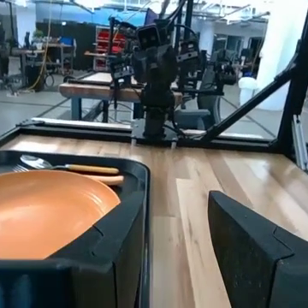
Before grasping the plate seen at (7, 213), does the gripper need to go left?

yep

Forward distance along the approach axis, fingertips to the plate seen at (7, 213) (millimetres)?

250

